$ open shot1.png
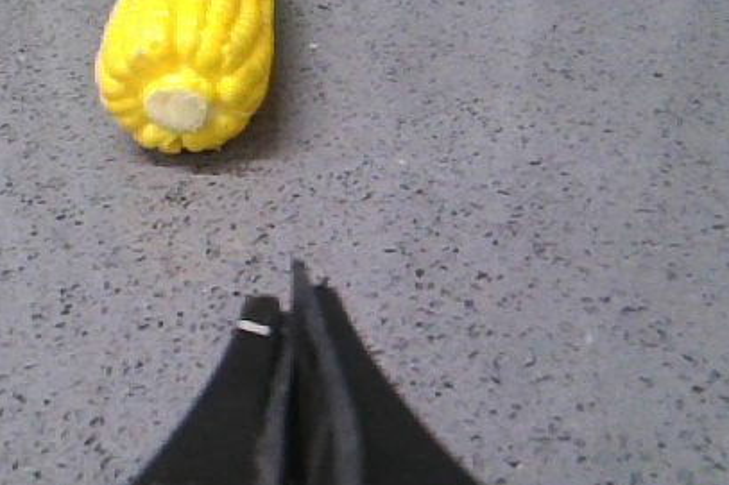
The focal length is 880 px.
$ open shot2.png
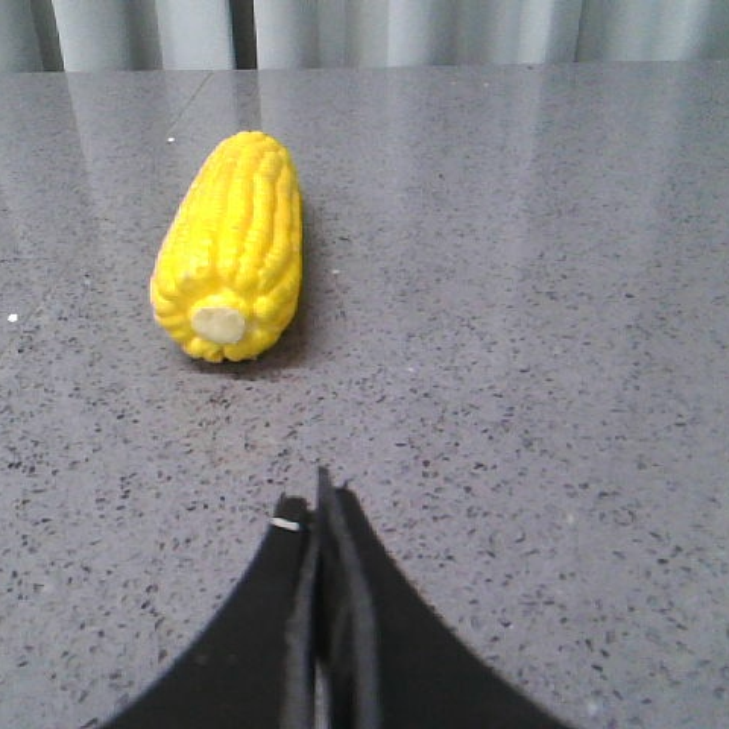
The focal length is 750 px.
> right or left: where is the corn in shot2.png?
left
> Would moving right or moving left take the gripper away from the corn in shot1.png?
right
